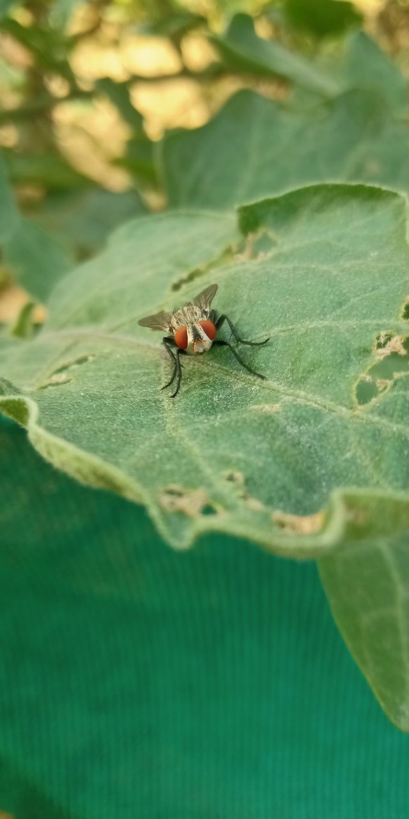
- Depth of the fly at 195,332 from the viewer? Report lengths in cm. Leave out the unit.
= 10.5
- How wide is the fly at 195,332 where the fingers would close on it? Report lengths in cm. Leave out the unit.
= 1.2
